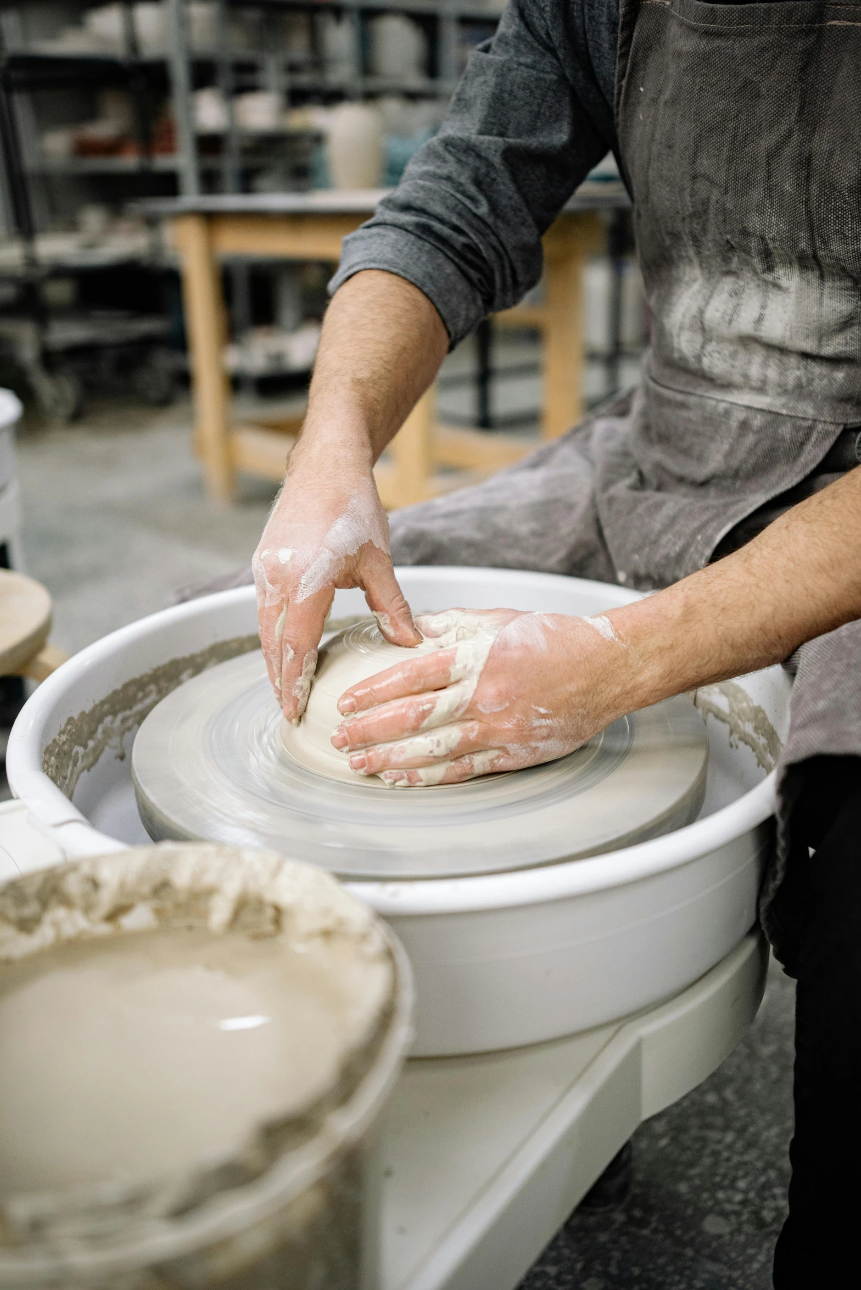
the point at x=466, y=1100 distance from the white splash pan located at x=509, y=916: 0.138 metres.
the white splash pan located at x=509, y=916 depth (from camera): 0.958 metres.
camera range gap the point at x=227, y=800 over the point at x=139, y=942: 0.279 metres.
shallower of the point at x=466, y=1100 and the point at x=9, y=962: The point at x=9, y=962.
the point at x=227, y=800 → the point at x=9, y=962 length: 0.318 metres.
